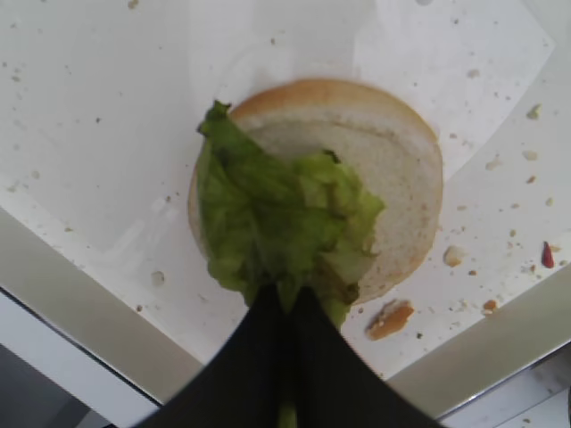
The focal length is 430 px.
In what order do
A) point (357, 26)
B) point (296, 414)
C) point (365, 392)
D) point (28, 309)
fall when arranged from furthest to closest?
1. point (28, 309)
2. point (357, 26)
3. point (296, 414)
4. point (365, 392)

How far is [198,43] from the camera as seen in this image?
151 mm

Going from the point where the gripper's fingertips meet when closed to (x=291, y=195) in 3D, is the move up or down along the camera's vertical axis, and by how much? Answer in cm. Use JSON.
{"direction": "up", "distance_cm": 3.4}

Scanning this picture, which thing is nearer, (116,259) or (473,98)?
(473,98)

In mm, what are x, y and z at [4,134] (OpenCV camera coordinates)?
(-109, -25, 168)

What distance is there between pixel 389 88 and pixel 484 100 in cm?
3.3

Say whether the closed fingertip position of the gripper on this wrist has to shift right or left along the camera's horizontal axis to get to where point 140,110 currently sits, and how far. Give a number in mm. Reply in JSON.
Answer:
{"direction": "left", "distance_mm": 54}

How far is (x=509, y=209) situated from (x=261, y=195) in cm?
10.6

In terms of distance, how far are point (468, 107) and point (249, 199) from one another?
0.089 metres

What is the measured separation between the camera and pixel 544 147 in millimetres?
157

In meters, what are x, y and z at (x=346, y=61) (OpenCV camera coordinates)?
(0.020, -0.048, 0.150)

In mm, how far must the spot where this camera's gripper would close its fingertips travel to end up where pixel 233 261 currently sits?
22

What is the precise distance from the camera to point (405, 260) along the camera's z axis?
163mm

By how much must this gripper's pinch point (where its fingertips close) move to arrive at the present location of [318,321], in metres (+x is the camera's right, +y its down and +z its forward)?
(0.007, -0.007, -0.024)

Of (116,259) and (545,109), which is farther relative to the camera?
(116,259)

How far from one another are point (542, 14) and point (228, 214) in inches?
4.68

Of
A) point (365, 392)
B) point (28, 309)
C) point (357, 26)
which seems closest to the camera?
point (365, 392)

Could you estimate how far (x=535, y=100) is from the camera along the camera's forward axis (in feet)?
0.496

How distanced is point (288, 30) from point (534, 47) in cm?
8.1

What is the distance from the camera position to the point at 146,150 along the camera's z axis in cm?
16.7

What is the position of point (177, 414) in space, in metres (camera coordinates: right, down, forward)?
(-0.016, 0.031, 0.064)

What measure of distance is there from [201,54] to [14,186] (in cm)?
9.5

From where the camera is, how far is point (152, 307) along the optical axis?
0.196 meters

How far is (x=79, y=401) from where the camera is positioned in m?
0.227

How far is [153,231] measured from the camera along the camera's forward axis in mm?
180

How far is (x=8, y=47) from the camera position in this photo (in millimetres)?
155

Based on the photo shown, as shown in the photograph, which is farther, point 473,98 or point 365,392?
point 473,98
